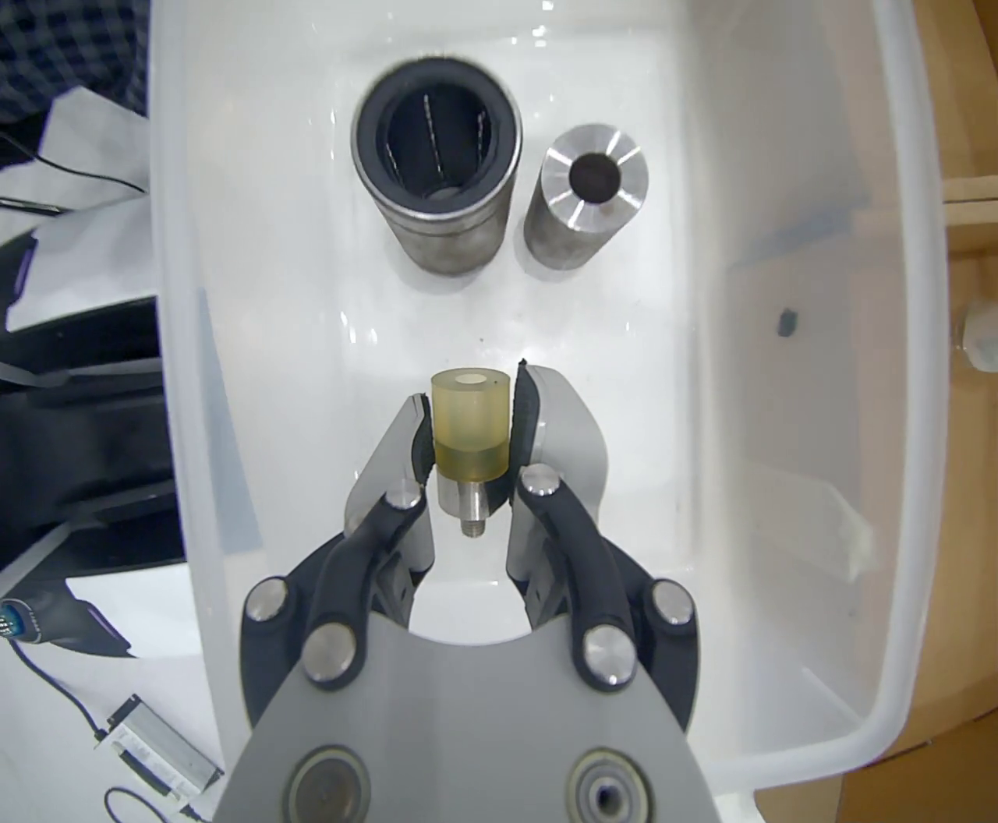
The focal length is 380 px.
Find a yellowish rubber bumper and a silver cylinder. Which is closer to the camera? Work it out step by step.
Yellowish rubber bumper: pixel (470, 422), depth ≈ 10.4 cm
Silver cylinder: pixel (584, 199), depth ≈ 13.2 cm
Comparison: 10.4 < 13.2
Closer: yellowish rubber bumper
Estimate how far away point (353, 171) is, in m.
0.178
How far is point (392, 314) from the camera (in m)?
0.182
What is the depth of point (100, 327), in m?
0.433
